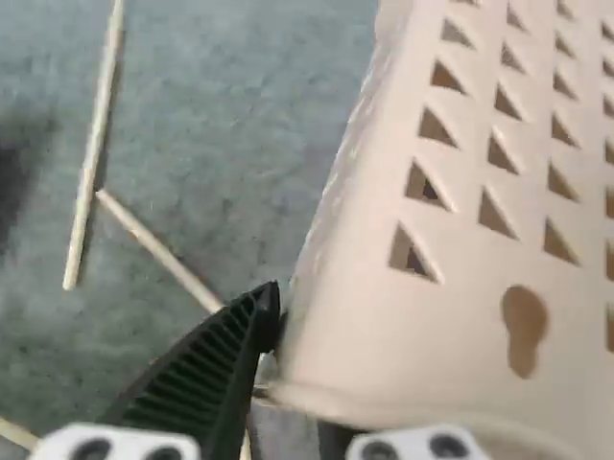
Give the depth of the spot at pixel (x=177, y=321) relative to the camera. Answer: about 21.2 centimeters
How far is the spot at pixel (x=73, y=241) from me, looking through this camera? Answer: about 23.5 centimeters
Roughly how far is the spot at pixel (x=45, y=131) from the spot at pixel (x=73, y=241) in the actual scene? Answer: about 8.0 centimeters
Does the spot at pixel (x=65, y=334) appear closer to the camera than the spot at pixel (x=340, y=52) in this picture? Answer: yes
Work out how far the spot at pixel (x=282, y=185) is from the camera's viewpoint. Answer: about 23.3 centimeters
